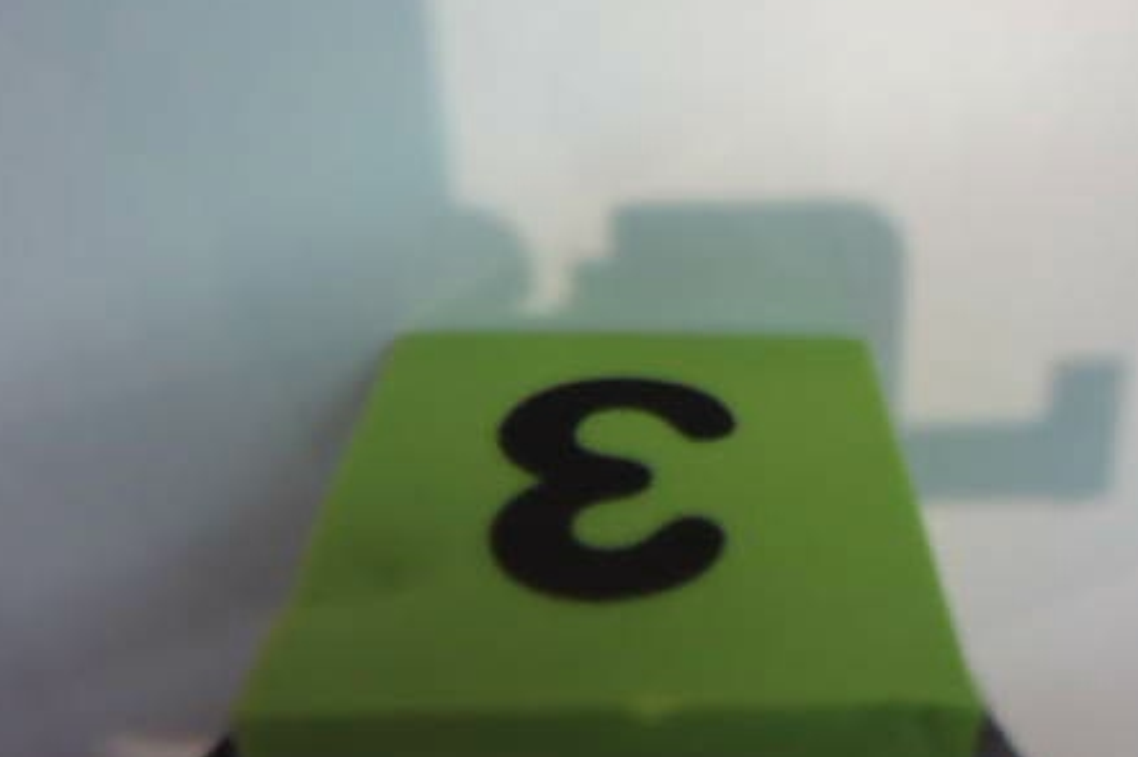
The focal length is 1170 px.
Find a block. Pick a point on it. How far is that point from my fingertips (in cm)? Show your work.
Where the fingertips would meet: at (631, 688), depth ≈ 9.5 cm
Block: at (616, 590), depth ≈ 8.8 cm
Ahead = object depth - fingertip depth = 8.8 - 9.5 = -0.7 cm
Right of the fingertips ≈ 0.0 cm
Down from the fingertips ≈ -1.0 cm
Distance = sqrt(ahead^2 + right^2 + down^2) = sqrt((-0.7)^2 + 0.0^2 + (-1.0)^2) = 1.2 cm
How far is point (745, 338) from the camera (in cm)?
12.5
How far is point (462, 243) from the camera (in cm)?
12.0
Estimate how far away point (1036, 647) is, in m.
0.145
